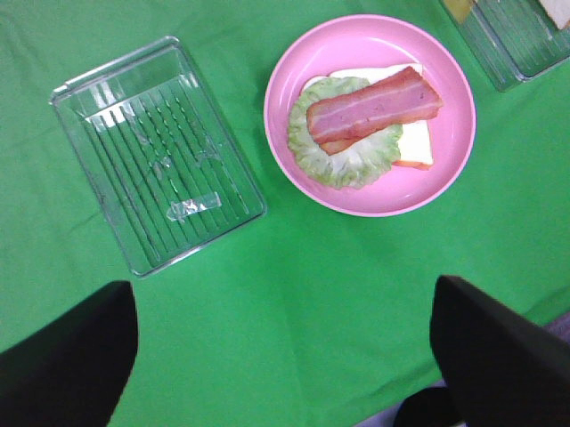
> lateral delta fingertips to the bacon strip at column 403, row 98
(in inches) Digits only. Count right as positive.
+4.8
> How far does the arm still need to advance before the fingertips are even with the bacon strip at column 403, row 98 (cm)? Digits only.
33.8
